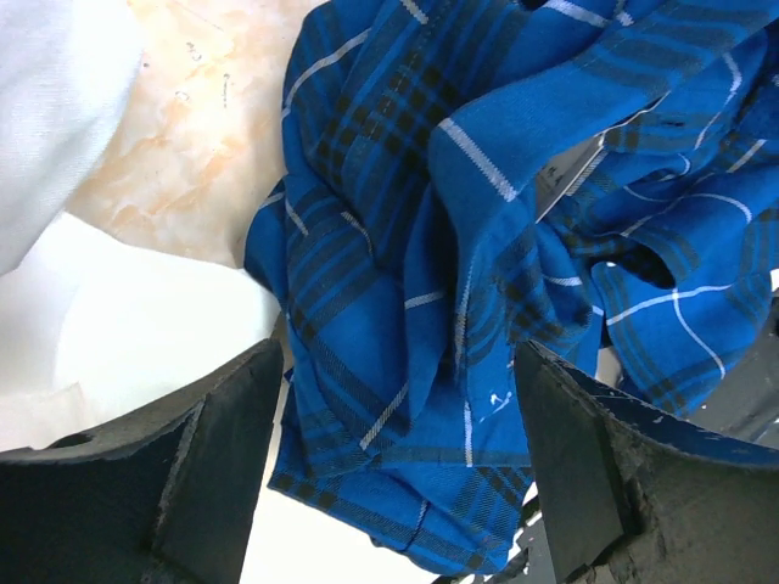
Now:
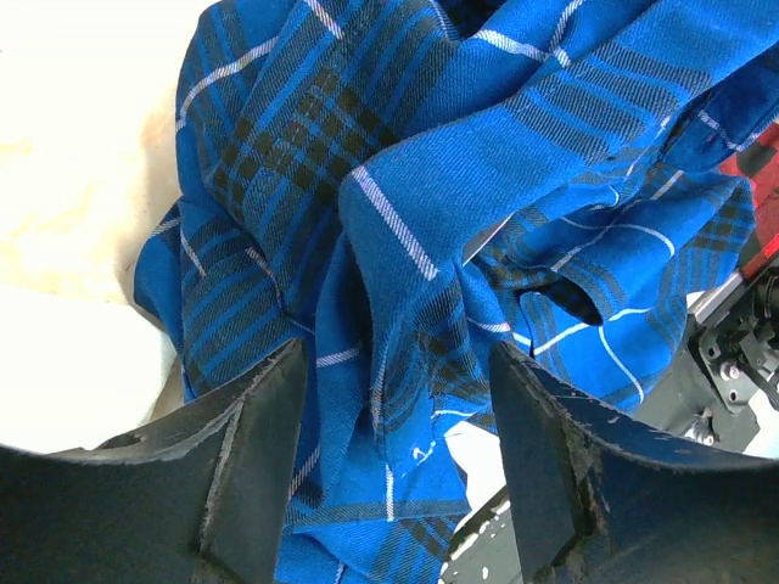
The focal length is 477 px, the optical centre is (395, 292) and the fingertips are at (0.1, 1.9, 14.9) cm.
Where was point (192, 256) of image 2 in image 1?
[297, 220]
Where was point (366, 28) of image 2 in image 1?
[448, 12]
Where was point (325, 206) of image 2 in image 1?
[411, 171]
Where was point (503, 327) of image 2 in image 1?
[575, 281]
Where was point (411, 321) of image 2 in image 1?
[489, 261]
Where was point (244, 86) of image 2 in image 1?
[341, 73]
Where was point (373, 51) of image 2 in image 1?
[453, 31]
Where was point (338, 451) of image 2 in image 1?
[425, 385]
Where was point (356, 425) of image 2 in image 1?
[439, 366]
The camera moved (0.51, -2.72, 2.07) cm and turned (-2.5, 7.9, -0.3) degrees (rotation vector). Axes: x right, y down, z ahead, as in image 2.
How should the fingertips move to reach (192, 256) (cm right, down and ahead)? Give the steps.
Match in image 1: (297, 220)
Lens distortion: small
Without the rotation = (297, 220) rotated by (2.5, -7.9, 0.3) degrees = (225, 195)
Parallax in y = 195 - 256 = -61 px
Pixels from centre = 195 - 292 = -97 px
Depth = (focal length * move down - pixels from centre * move ahead) / parallax = (477 * (-2.72) - (-97) * 2.07) / (-61) = (-1297.44 - (-200.79)) / (-61) = -1096.65 / (-61) = 18.0 cm
Right of the camera = (x - centre x) * depth / focal length = (192 - 395) * 18.0 / 477 = -7.7 cm
Down from the camera = (y - centre y) * depth / focal length = (256 - 292) * 18.0 / 477 = -1.4 cm
Offset = (right, down, depth) - fingertips = (-7.7, -1.4, 18.0) - (0.1, 1.9, 14.9) = (-7.8, -3.3, 3.1) cm
Between the fingers? no
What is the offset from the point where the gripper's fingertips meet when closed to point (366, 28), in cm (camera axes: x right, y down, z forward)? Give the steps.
Match in image 1: (448, 12)
Lens distortion: small
Without the rotation = (448, 12) rotated by (2.5, -7.9, 0.3) degrees = (384, -15)
Parallax in y = -15 - 28 = -43 px
Pixels from centre = -15 - 292 = -307 px
Depth = (focal length * move down - pixels from centre * move ahead) / parallax = (477 * (-2.72) - (-307) * 2.07) / (-43) = (-1297.44 - (-635.49)) / (-43) = -661.95 / (-43) = 15.4 cm
Right of the camera = (x - centre x) * depth / focal length = (366 - 395) * 15.4 / 477 = -0.9 cm
Down from the camera = (y - centre y) * depth / focal length = (28 - 292) * 15.4 / 477 = -8.5 cm
Offset = (right, down, depth) - fingertips = (-0.9, -8.5, 15.4) - (0.1, 1.9, 14.9) = (-1.0, -10.4, 0.5) cm
Between the fingers? no
